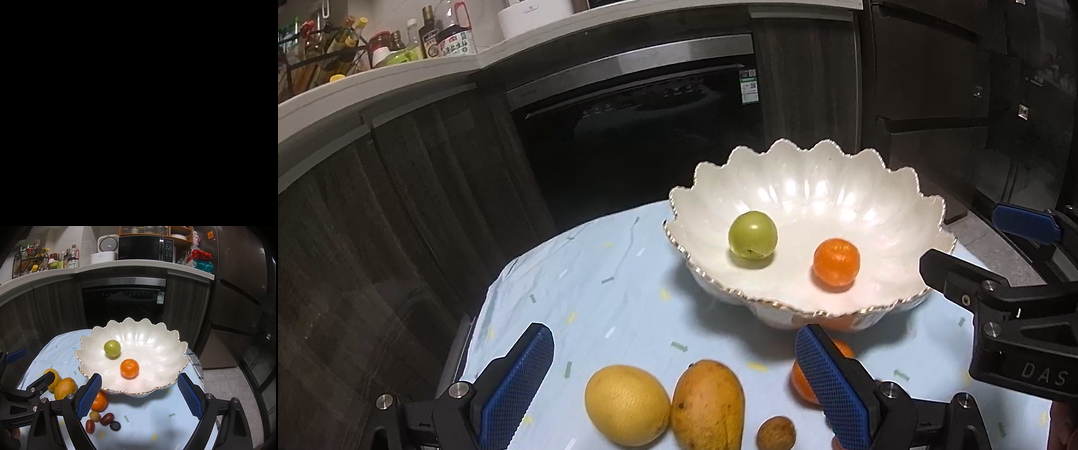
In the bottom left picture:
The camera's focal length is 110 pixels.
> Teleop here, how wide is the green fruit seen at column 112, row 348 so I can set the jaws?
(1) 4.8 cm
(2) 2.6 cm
1
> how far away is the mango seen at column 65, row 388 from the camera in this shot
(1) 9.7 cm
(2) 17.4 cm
2
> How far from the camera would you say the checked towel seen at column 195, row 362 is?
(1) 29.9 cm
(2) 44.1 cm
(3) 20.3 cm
1
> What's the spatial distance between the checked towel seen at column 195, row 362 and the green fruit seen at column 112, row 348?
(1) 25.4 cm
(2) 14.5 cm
1
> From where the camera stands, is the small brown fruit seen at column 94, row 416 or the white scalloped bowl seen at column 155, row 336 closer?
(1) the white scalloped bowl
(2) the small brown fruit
2
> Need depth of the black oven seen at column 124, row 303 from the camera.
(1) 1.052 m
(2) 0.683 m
2
